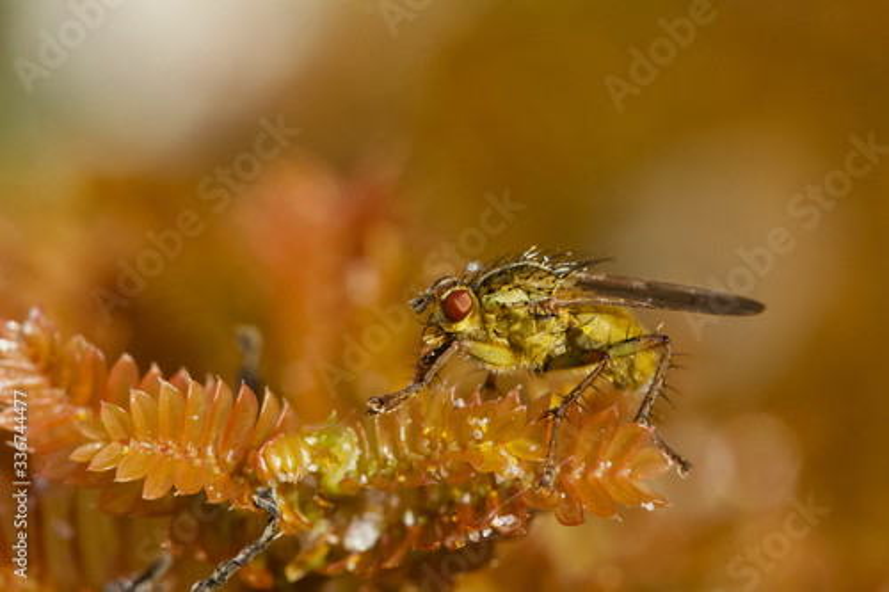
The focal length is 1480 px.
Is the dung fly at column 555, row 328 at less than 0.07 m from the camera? Yes
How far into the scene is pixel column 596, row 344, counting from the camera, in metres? 0.045 m
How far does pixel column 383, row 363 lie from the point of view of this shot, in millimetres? 53 mm
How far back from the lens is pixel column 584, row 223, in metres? 0.064 m
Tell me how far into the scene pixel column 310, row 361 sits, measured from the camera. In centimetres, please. 5.2 cm
